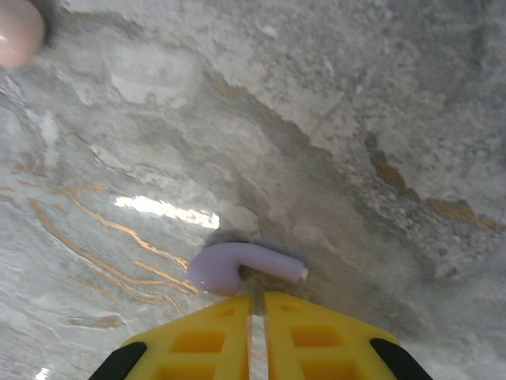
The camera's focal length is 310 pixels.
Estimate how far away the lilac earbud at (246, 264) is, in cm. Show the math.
True span ≈ 3.2 cm
Opposite edges: (187, 275), (293, 257)
Apparent span = √((293 - 187)² + (275 - 257)²) = 108 px
Distance from the camera = focal length × true span / apparent span = 310 × 3.2 / 108 = 9.2 cm
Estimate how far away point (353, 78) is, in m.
0.068
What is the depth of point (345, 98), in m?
0.070
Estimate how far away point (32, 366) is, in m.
0.133
